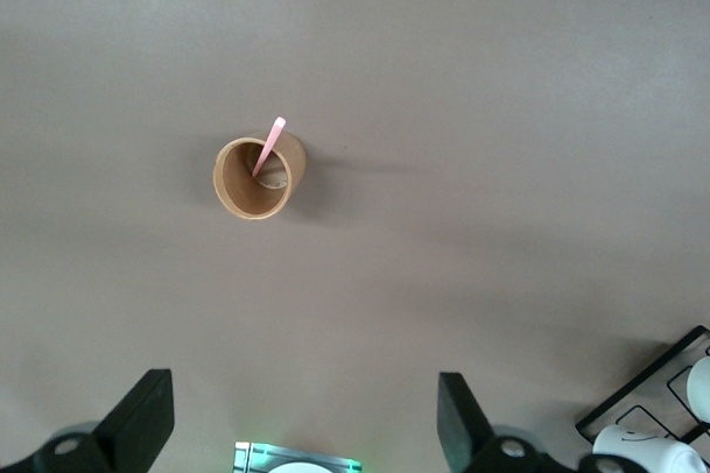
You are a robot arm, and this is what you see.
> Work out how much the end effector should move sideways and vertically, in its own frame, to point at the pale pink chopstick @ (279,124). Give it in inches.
left 1.3 inches, up 4.4 inches
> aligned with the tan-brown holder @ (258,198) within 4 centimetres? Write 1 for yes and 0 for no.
0
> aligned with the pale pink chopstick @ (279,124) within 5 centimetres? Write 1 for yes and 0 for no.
0
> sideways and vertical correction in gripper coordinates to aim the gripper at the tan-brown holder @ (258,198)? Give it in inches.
left 3.1 inches, up 1.6 inches
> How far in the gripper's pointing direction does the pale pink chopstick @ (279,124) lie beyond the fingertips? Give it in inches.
around 7.9 inches
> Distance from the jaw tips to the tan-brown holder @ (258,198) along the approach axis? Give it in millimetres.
around 354 millimetres
